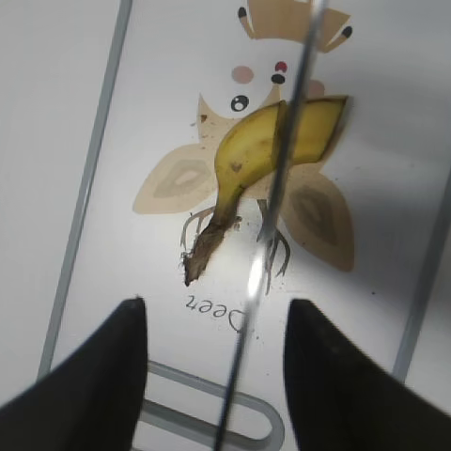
### Gripper pointing at the banana with under 4 centimeters of offset from its axis?
yes

### What's the remaining forward stroke to the banana? A rough figure will do. Tell me briefly.
Approximately 15 centimeters.

